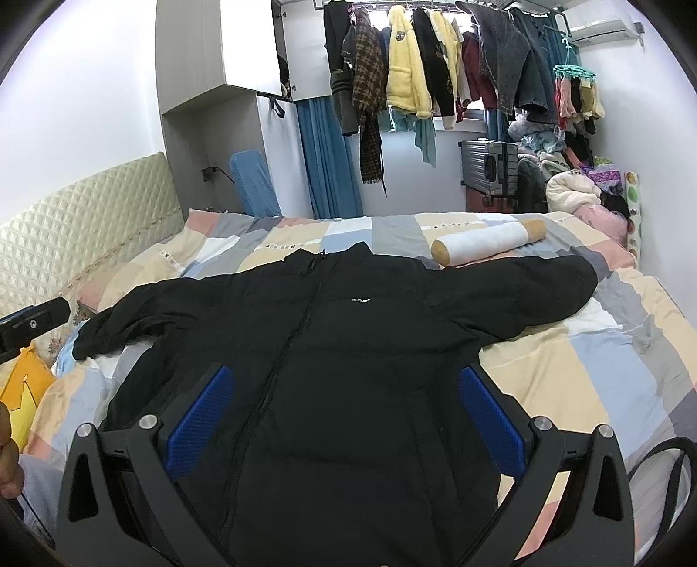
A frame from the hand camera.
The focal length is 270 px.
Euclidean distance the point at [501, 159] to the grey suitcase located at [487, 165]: 0.12 meters
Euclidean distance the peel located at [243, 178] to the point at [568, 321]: Peel not visible
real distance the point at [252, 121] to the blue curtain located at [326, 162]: 0.89 meters
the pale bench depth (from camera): Can't see any pale bench
